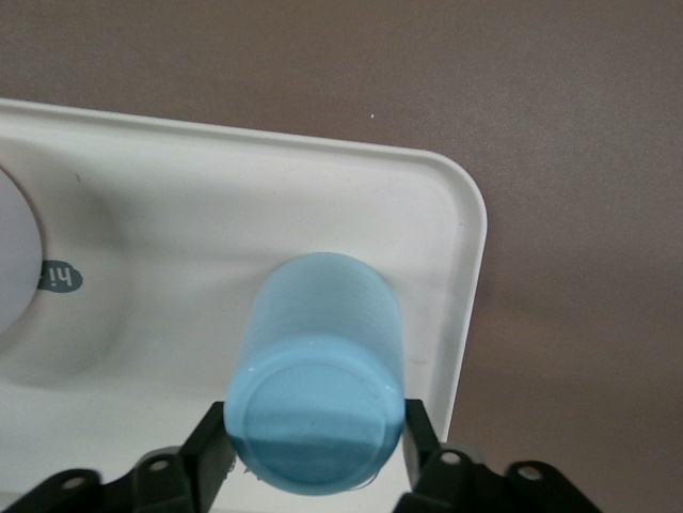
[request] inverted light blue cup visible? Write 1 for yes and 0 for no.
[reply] 1
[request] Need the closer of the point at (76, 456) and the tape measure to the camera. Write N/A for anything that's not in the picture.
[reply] N/A
